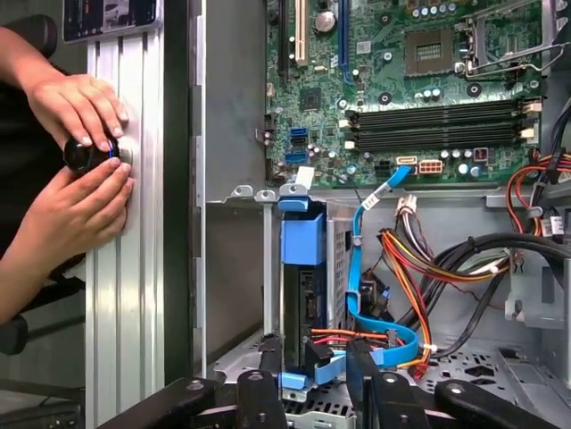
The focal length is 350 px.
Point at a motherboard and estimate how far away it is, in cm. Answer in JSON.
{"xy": [429, 85], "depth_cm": 31.6}
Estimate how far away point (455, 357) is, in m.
0.305
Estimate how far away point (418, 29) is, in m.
0.318
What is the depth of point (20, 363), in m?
1.563
